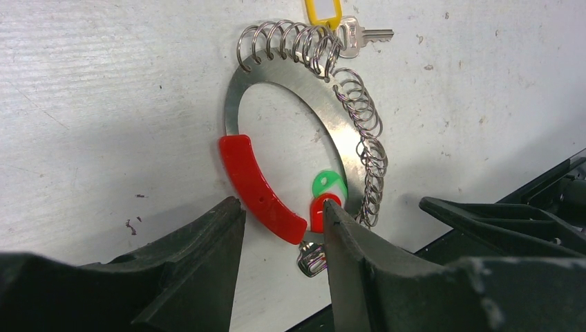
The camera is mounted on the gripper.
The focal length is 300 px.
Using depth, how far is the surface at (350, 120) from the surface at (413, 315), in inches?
6.6
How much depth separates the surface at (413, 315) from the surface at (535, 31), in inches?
10.5
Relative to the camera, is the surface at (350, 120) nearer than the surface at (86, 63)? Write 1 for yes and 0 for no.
0
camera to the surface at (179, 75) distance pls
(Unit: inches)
5.7
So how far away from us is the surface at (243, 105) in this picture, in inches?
6.5
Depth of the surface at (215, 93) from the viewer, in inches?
6.1
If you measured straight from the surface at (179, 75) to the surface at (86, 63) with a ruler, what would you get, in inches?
1.5
